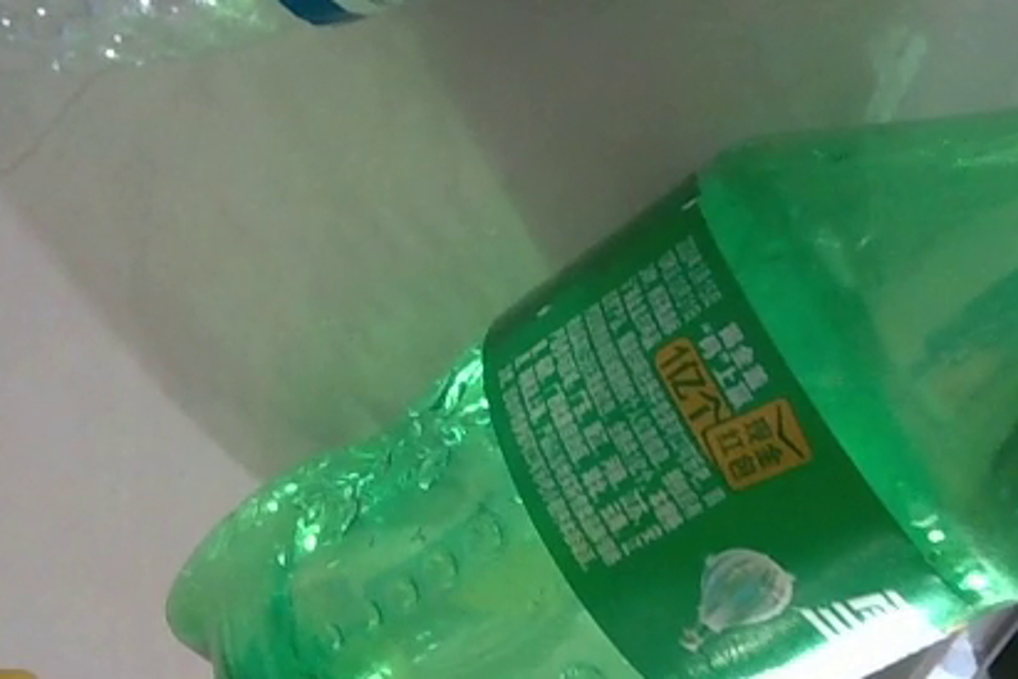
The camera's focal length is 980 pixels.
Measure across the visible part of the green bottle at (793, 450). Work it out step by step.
Physical size ~ 5.4 cm
Opposite edges: (671, 199), (895, 658)
Apparent size = sqrt((895 - 671)**2 + (658 - 199)**2) = 511 px
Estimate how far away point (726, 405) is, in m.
0.094
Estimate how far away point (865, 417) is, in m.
0.091
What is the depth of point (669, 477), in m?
0.096
